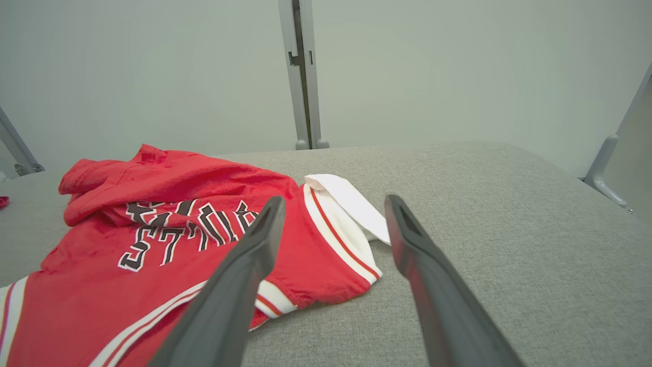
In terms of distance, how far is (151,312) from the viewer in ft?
0.584

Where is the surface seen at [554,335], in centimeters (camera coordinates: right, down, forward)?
(16.6, 11.0, 17.6)

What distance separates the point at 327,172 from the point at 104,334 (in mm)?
287

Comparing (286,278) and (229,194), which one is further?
(229,194)

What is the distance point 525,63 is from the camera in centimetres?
69.0

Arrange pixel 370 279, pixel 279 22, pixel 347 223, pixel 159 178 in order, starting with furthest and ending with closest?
pixel 279 22 → pixel 159 178 → pixel 347 223 → pixel 370 279

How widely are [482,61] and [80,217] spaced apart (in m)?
0.909

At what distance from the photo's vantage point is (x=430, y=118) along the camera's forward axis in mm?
784

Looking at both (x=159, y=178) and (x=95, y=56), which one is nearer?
(x=159, y=178)

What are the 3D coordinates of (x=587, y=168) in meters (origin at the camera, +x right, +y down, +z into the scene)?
(0.911, -0.055, 0.847)

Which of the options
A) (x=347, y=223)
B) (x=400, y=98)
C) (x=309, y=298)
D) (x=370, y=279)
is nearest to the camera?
(x=309, y=298)

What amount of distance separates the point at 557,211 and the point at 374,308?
9.97 inches

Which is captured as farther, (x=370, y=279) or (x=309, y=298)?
(x=370, y=279)

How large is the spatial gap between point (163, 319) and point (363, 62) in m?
0.726

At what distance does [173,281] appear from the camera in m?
0.208

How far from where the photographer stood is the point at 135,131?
81.9 cm

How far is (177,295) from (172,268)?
46 millimetres

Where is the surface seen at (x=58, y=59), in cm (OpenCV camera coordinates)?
(-79.6, -37.0, 69.7)

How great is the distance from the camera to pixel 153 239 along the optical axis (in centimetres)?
26.4

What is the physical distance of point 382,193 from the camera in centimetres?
32.0

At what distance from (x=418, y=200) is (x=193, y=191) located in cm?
27.6

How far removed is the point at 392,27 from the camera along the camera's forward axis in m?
0.661

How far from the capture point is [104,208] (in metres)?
0.271
